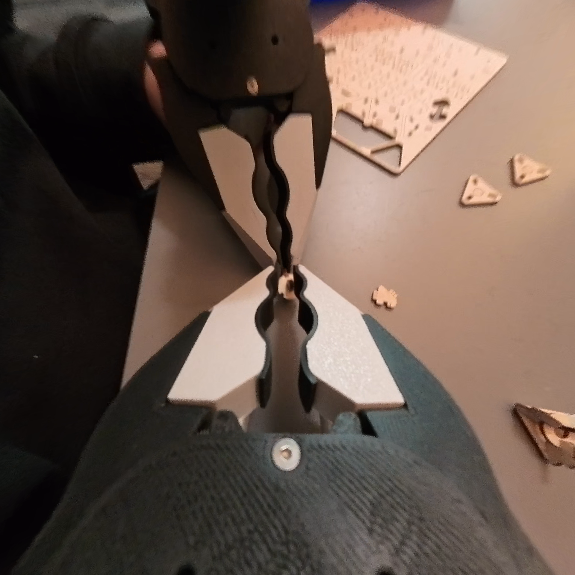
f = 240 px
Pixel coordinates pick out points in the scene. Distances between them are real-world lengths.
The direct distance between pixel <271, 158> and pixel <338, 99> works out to 6 inches.
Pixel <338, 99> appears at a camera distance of 9 inches.
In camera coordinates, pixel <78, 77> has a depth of 7 inches.
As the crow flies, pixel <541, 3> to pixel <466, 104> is 8 inches.
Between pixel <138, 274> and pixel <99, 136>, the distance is 5 inches.
